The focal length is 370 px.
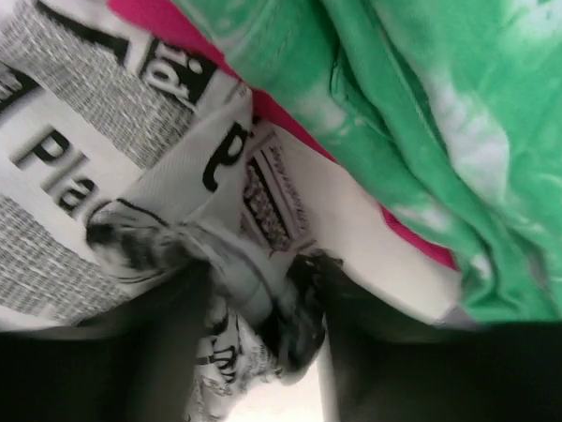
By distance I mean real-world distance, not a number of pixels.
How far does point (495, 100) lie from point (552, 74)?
2.8cm

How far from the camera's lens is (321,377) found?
0.288m

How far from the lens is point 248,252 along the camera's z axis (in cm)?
13.6

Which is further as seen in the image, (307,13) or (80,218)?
(80,218)

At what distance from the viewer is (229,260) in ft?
0.433

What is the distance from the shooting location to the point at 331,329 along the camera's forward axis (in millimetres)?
119

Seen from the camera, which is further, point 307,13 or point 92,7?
point 92,7

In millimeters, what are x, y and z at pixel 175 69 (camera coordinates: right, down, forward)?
(-40, -54, 141)

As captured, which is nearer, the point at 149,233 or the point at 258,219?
the point at 149,233

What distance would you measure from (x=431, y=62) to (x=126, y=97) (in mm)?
112

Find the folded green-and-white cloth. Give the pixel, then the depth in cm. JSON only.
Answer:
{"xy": [430, 127], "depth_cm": 12.4}

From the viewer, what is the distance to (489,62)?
0.408ft

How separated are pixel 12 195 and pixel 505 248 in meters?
0.205

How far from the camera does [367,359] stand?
0.230ft

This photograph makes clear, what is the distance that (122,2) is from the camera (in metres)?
0.125

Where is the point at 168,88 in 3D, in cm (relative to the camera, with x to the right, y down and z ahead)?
(-4.4, -4.7, 14.2)

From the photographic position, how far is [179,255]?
128mm

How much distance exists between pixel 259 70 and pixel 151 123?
0.060 metres
